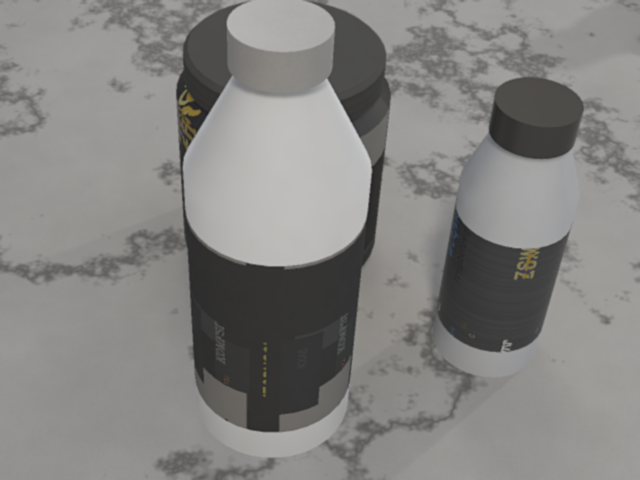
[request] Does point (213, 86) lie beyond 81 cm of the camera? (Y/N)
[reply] N
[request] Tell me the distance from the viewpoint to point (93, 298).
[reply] Roughly 41.7 cm.
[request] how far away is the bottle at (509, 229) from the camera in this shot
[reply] Close to 34.3 cm.
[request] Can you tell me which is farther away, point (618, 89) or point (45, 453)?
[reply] Point (618, 89), it's more distant.
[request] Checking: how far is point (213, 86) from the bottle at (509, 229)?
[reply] Roughly 11.9 cm.
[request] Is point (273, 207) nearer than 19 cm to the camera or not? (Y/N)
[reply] N
